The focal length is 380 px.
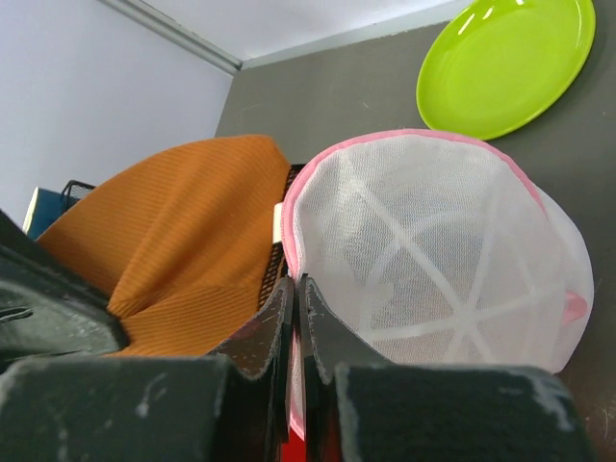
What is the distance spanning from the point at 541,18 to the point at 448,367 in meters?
0.393

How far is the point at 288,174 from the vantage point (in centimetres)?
16.1

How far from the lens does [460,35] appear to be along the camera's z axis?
371 mm

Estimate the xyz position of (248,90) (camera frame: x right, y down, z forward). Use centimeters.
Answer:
(-11.4, -27.7, 72.8)

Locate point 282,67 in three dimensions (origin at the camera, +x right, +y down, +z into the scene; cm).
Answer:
(-4.4, -28.7, 64.9)

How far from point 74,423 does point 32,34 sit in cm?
82.7

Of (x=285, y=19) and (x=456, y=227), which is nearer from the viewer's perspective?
(x=456, y=227)

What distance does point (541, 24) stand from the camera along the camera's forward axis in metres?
0.317

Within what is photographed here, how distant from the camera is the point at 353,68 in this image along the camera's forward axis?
0.504 metres

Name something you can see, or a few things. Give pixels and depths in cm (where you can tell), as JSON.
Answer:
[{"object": "bra", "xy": [414, 241], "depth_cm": 16.2}, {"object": "mesh dome", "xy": [433, 260]}, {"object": "lime-green plate", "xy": [505, 62], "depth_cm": 33.4}]

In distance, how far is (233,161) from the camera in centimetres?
15.4

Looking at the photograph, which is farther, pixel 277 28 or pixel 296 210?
pixel 277 28

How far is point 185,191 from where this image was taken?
0.501 ft

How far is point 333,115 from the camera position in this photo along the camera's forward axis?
511mm

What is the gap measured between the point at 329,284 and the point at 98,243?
10.1cm

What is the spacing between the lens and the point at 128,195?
163 millimetres

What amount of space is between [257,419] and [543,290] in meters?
0.181

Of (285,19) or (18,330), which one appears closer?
(18,330)
